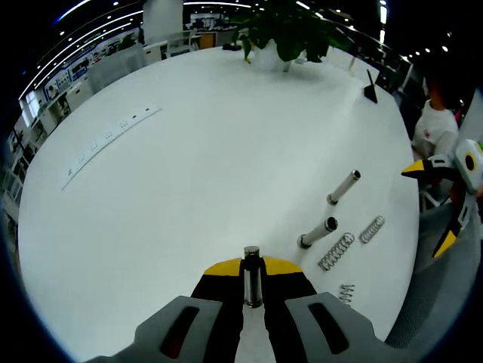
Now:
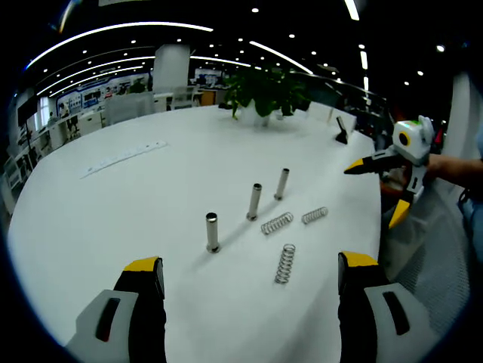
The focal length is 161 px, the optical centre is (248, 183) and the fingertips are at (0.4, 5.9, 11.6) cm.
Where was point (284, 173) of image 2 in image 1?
[351, 178]
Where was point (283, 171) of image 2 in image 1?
[351, 175]
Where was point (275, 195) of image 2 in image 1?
[330, 198]
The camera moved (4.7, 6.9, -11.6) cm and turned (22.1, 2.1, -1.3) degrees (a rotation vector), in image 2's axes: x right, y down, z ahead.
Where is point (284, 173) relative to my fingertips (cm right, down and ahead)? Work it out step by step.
Match in image 1: (351, 178)
Lens distortion: significant, but it mostly cancels in the depth
With the camera's turn undone = (351, 178) rotated by (-22.1, -2.1, 1.3) degrees = (349, 244)
Parallax in y = 244 - 173 = 71 px
Pixels from centre = 244 - 183 = 61 px
Depth = (focal length * move down - pixels from centre * move ahead) / parallax = (161 * 6.9 - 61 * (-11.6)) / 71 = (1110.9 - (-707.6)) / 71 = 1818.5 / 71 = 25.6 cm
Right of the camera = (x - centre x) * depth / focal length = (284 - 248) * 25.6 / 161 = 5.7 cm
Down from the camera = (y - centre y) * depth / focal length = (173 - 183) * 25.6 / 161 = -1.6 cm
Offset = (right, down, depth) - fingertips = (5.7, -1.6, 25.6) - (0.4, 5.9, 11.6) = (5.3, -7.5, 14.0) cm
Between the fingers? no
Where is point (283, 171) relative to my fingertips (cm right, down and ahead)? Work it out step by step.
Match in image 1: (351, 175)
Lens distortion: significant, but it mostly cancels in the depth
With the camera's turn undone = (351, 175) rotated by (-22.1, -2.1, 1.3) degrees = (348, 241)
Parallax in y = 241 - 171 = 70 px
Pixels from centre = 241 - 183 = 58 px
Depth = (focal length * move down - pixels from centre * move ahead) / parallax = (161 * 6.9 - 58 * (-11.6)) / 70 = (1110.9 - (-672.8)) / 70 = 1783.7 / 70 = 25.5 cm
Right of the camera: about 5.7 cm
Down from the camera: about -2.0 cm
Offset = (right, down, depth) - fingertips = (5.7, -2.0, 25.5) - (0.4, 5.9, 11.6) = (5.3, -7.9, 13.9) cm
Between the fingers? no
